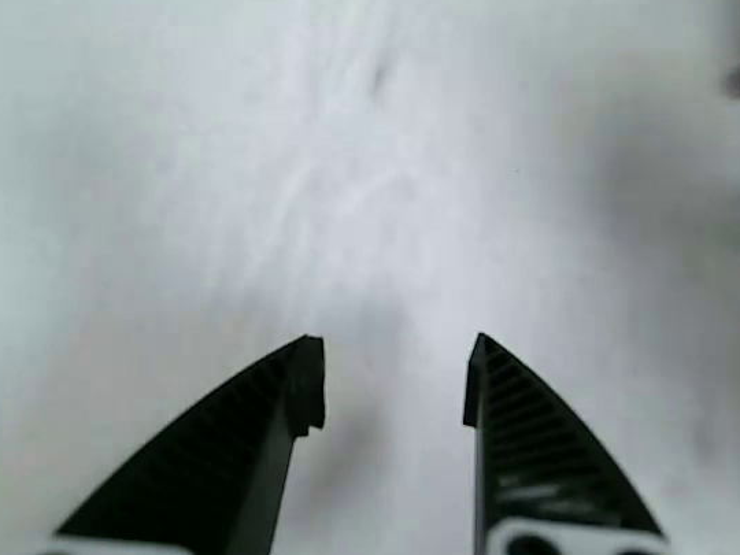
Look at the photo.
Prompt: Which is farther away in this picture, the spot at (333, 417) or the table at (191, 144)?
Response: The table at (191, 144).

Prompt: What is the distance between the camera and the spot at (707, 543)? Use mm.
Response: 136 millimetres.

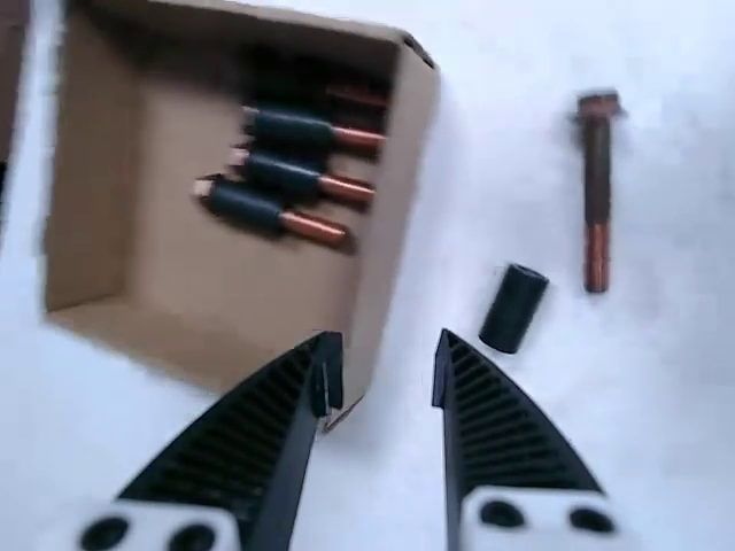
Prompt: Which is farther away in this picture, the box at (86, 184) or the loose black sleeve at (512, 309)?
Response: The box.

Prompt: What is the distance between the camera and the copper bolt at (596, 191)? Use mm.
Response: 199 millimetres.

